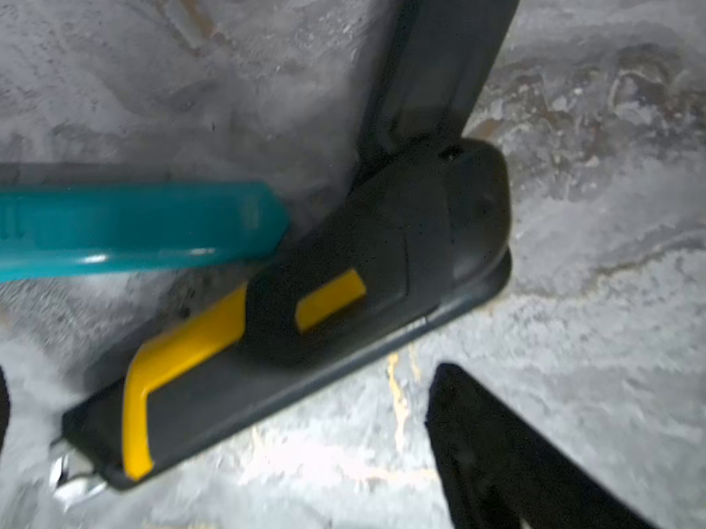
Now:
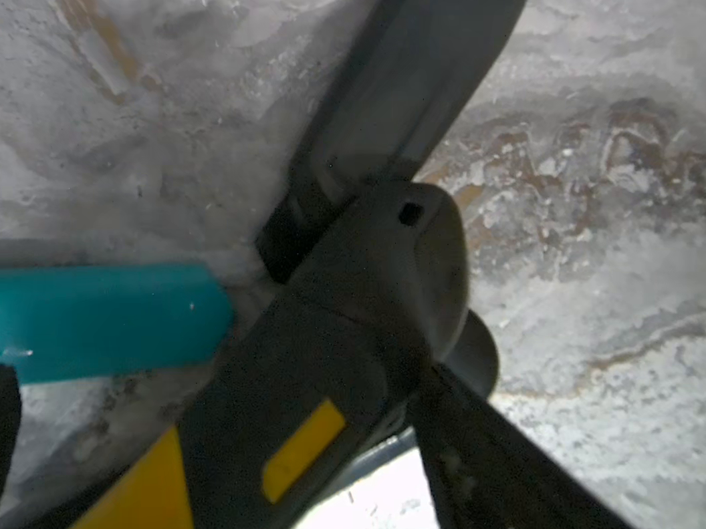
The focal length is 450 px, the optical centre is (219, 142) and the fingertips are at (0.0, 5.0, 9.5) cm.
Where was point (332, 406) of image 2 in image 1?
[356, 274]
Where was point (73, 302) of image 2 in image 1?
[165, 207]
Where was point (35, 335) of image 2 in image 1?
[136, 232]
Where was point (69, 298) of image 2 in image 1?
[161, 205]
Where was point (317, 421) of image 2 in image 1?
[344, 281]
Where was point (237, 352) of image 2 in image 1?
[295, 246]
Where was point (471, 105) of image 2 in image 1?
[495, 62]
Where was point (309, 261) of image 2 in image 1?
[364, 187]
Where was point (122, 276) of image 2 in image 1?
[201, 190]
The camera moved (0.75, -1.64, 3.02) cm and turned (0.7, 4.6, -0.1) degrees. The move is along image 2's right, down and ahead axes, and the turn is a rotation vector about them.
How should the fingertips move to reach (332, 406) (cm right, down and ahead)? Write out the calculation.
Match in image 1: (356, 274)
Lens distortion: small
With the camera's turn undone = (356, 274) rotated by (-0.7, -4.6, 0.1) degrees = (318, 277)
Disparity in y = 277 - 406 = -129 px
Pixels from centre = 277 - 142 = 135 px
Depth = (focal length * move down - pixels from centre * move ahead) / disparity = (450 * (-1.64) - 135 * 3.02) / (-129) = (-738 - 407.7) / (-129) = -1145.7 / (-129) = 8.9 cm
Right of the camera ~ 2.2 cm
Down from the camera ~ 4.9 cm
Offset = (right, down, depth) - fingertips = (2.2, 4.9, 8.9) - (0.0, 5.0, 9.5) = (2.2, -0.1, -0.6) cm
Between the fingers? maybe
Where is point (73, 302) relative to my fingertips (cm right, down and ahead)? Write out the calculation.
Match in image 1: (165, 207)
Lens distortion: small
With the camera's turn undone = (165, 207) rotated by (-0.7, -4.6, 0.1) degrees = (128, 213)
Disparity in y = 213 - 302 = -89 px
Pixels from centre = 213 - 142 = 71 px
Depth = (focal length * move down - pixels from centre * move ahead) / disparity = (450 * (-1.64) - 71 * 3.02) / (-89) = (-738 - 214.42) / (-89) = -952.42 / (-89) = 10.7 cm
Right of the camera ~ -3.5 cm
Down from the camera ~ 3.6 cm
Offset = (right, down, depth) - fingertips = (-3.5, 3.6, 10.7) - (0.0, 5.0, 9.5) = (-3.5, -1.4, 1.2) cm
Between the fingers? no
